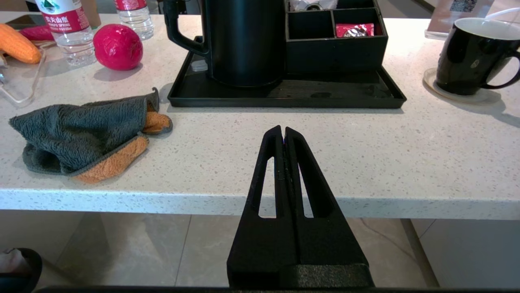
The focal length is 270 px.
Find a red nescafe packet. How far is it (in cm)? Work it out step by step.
Location: (347, 29)
Endpoints: (336, 30), (373, 30)
Size in the image = 373 - 336 = 37 px
Actual size: about 6.5 cm
Distance from the camera = focal length * actual size / size in the image = 270 * 6.5 / 37 = 47.4 cm
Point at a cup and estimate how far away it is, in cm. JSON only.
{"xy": [482, 41], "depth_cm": 36.9}
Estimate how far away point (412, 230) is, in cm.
119.2
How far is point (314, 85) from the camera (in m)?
0.451
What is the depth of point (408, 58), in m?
0.534
